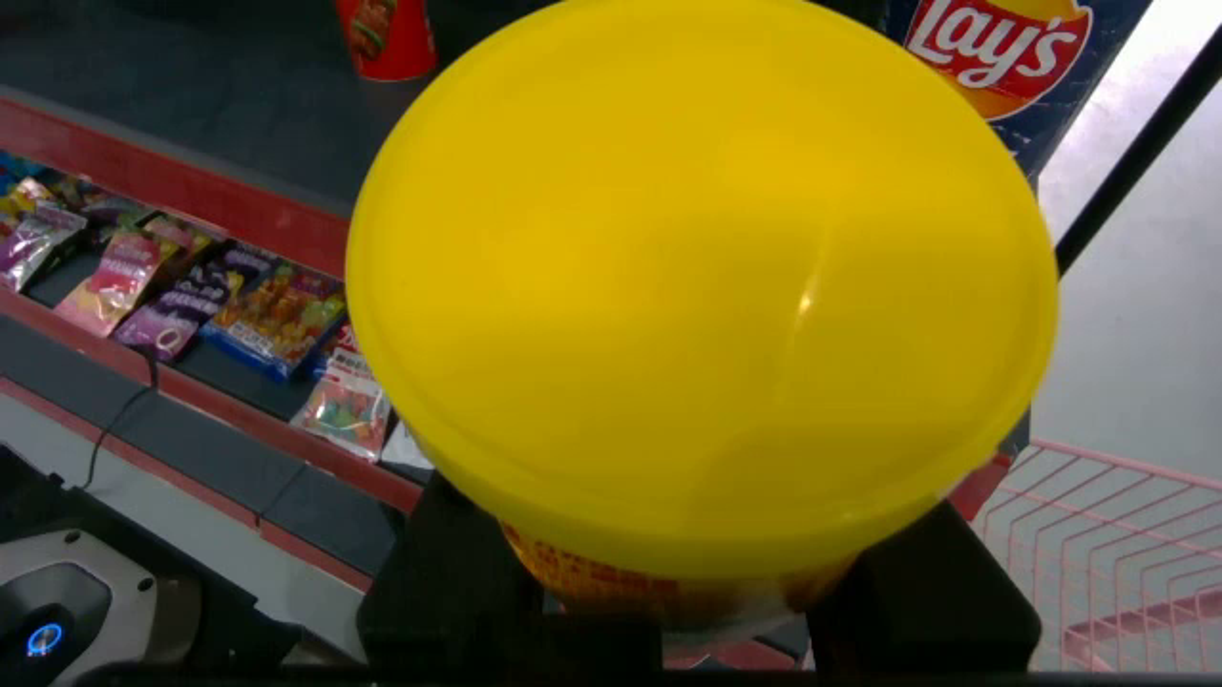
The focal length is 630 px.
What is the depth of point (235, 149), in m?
0.426
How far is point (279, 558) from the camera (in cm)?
115.8
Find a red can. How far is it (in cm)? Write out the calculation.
Location: (388, 37)
Edges: (346, 41), (432, 41)
Size in the image = 432 − 346 = 86 px
Actual size ≈ 6.2 cm
Distance from the camera = focal length × actual size ÷ size in the image = 630 × 6.2 ÷ 86 = 45.4 cm
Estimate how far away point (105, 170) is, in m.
0.449
